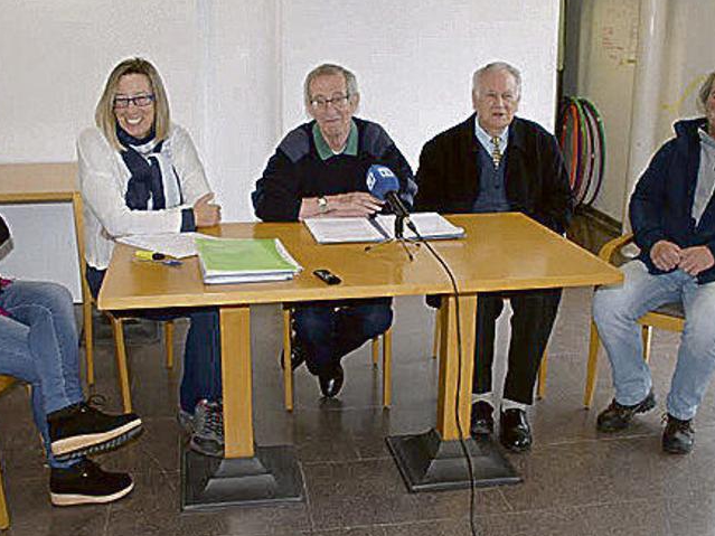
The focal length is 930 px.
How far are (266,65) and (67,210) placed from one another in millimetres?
1214

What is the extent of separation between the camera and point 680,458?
303cm

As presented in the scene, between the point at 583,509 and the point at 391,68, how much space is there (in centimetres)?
273

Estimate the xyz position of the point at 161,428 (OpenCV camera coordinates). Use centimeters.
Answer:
(-68, 56, 323)

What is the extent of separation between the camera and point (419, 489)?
9.17 feet

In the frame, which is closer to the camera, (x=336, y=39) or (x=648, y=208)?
(x=648, y=208)

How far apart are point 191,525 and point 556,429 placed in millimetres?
1328

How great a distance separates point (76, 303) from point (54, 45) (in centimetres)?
126

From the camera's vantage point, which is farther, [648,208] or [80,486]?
[648,208]

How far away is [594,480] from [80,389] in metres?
1.59

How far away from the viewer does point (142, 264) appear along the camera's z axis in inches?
98.4

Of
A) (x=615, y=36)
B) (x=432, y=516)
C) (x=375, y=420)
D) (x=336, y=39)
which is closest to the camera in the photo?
(x=432, y=516)

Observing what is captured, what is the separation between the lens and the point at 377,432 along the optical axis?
3.20 metres

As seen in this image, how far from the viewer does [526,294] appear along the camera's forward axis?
3.10 meters

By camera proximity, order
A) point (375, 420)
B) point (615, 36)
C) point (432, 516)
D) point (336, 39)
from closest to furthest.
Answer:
point (432, 516) → point (375, 420) → point (336, 39) → point (615, 36)

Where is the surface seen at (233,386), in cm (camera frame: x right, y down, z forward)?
(-36, 34, 268)

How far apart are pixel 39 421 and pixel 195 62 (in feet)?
7.33

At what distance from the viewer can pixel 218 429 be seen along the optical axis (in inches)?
118

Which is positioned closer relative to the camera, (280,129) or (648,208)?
(648,208)

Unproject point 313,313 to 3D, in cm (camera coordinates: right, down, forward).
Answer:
(-15, 16, 330)

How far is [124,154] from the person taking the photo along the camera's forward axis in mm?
3080

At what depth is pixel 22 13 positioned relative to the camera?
424 cm

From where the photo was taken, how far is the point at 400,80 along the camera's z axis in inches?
189
